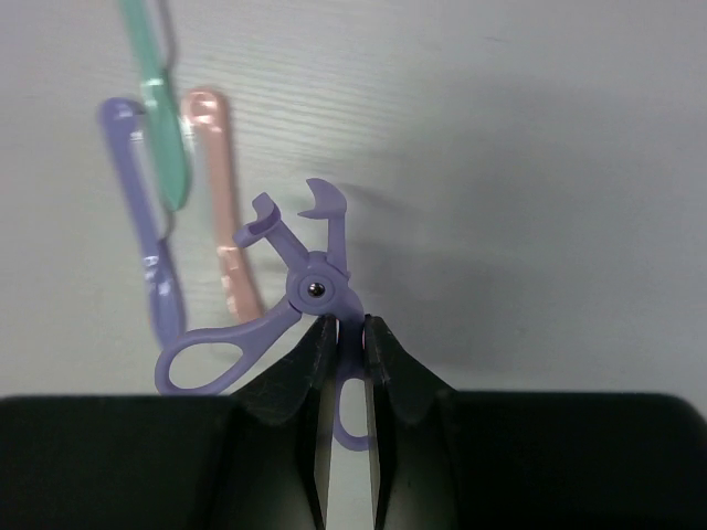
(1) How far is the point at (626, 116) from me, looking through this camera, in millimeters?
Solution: 153
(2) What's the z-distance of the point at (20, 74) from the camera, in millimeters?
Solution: 164
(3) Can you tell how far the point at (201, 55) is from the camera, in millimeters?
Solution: 158
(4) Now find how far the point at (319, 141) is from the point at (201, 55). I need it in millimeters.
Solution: 53
